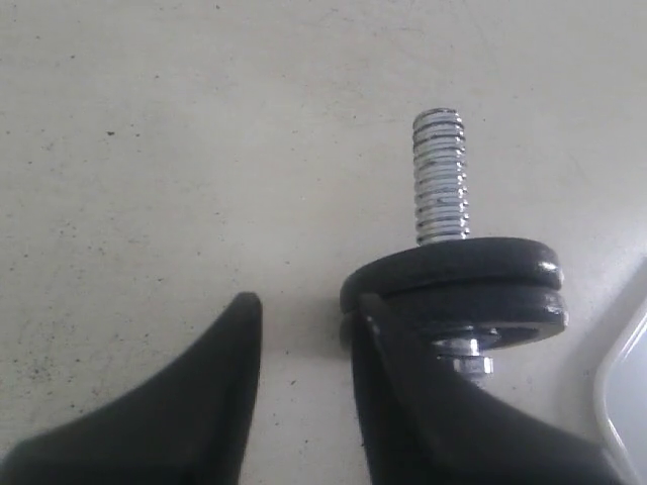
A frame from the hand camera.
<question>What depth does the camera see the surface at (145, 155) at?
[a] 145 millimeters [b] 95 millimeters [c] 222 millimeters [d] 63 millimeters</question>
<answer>c</answer>
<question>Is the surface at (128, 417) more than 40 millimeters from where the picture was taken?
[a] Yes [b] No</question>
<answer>a</answer>
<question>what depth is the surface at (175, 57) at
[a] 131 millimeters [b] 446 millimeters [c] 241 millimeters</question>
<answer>c</answer>
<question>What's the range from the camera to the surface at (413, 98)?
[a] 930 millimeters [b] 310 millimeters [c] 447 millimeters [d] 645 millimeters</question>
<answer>b</answer>
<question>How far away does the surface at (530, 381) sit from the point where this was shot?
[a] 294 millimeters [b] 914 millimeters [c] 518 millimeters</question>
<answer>a</answer>
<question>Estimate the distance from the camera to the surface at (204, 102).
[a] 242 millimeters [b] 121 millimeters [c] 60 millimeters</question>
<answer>a</answer>
